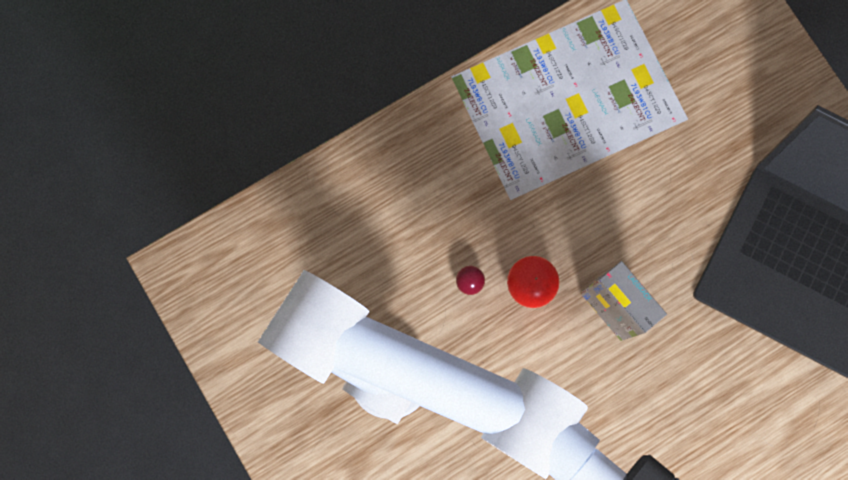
**Which has the larger distance to the camera, the spot at (512, 97) or the box at (623, 302)?**
spot at (512, 97)

**The spot at (745, 310): less than 3 feet from camera?**
no

**How far does the ball at (470, 280) lie from the point of view of this shot, in feet? Just the number.**
5

**Between the spot at (248, 65) and the ball at (470, 280), how far is it, in feet? Just the number.**
4

**Estimate the true distance between the spot at (654, 438) and the spot at (829, 284). I need it in feet. Just the number.**
1

**Which is closer to where the photo was taken from, the spot at (654, 438) or the spot at (200, 18)?**
spot at (654, 438)

